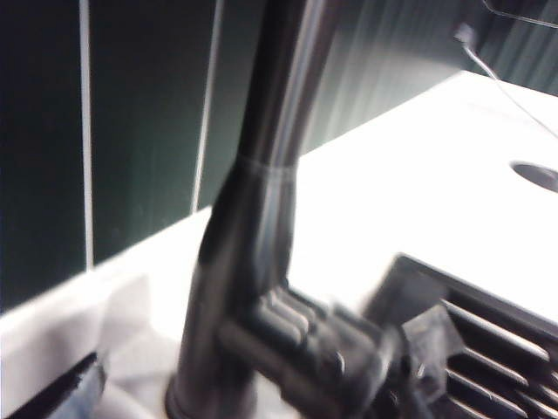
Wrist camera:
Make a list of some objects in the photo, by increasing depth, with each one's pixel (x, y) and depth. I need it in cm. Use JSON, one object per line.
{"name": "white cable", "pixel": [85, 26], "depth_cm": 14.4}
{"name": "black metal pole", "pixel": [244, 252], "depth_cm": 14.7}
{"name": "black slatted tray", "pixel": [507, 368], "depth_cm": 33.2}

